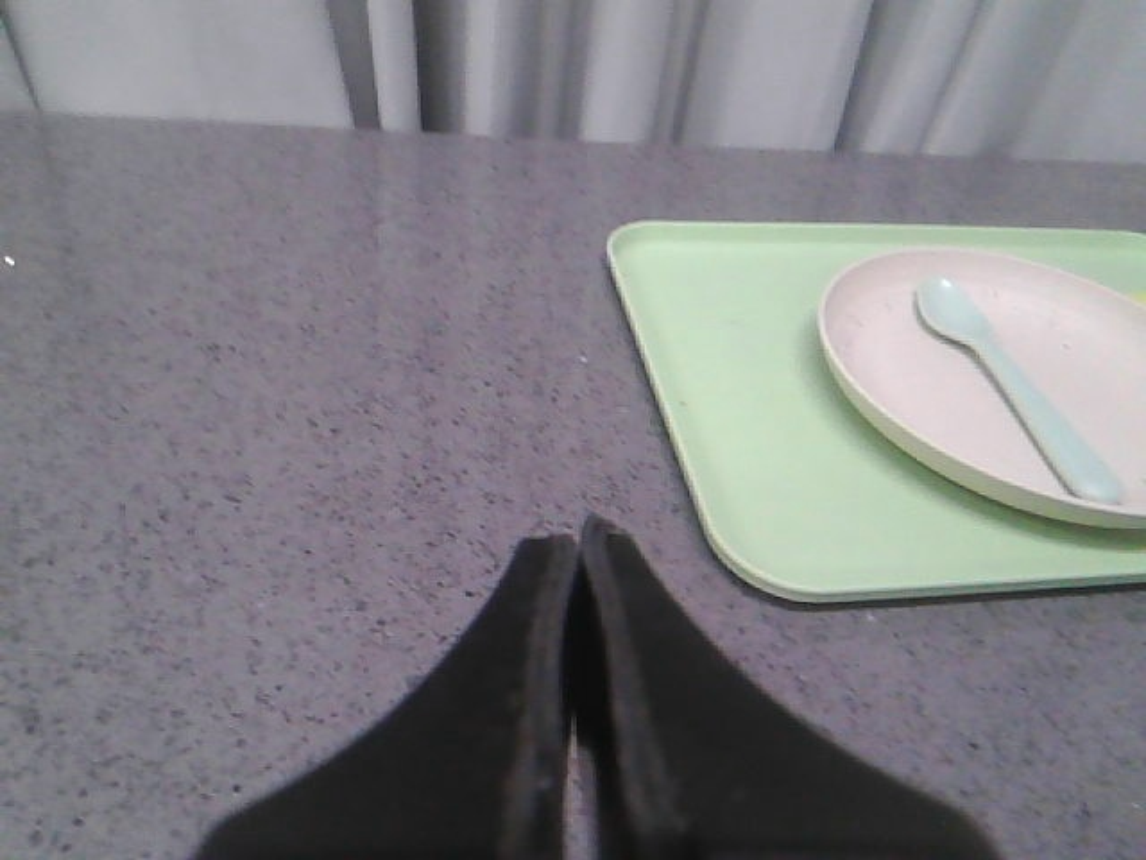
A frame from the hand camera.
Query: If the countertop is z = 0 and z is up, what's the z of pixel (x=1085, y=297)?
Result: Approx. 2.5 cm
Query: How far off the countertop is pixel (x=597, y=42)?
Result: Approx. 6.5 cm
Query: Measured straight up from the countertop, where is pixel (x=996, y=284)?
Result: Approx. 1.8 cm
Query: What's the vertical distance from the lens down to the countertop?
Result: Approx. 25.2 cm
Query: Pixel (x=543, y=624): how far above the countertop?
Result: Approx. 17.5 cm
